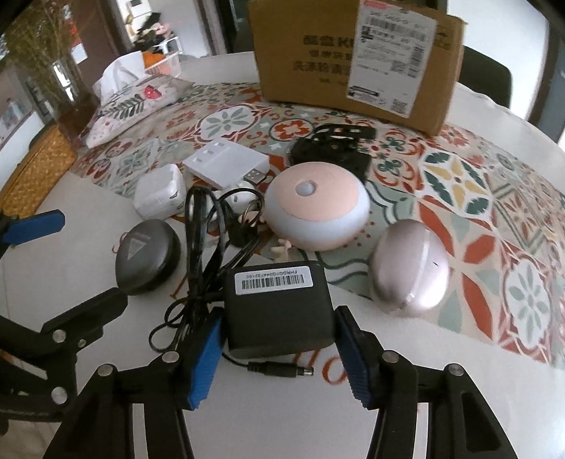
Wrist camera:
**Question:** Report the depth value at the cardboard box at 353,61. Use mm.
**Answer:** 195 millimetres.

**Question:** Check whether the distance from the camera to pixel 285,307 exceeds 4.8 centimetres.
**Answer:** Yep.

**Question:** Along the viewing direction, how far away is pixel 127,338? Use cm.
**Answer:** 13.2 centimetres.

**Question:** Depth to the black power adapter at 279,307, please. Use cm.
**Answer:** 10.3 centimetres.

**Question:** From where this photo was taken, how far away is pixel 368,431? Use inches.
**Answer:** 3.4 inches.

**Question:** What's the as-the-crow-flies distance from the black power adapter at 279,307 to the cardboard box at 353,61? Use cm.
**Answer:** 24.7 centimetres.

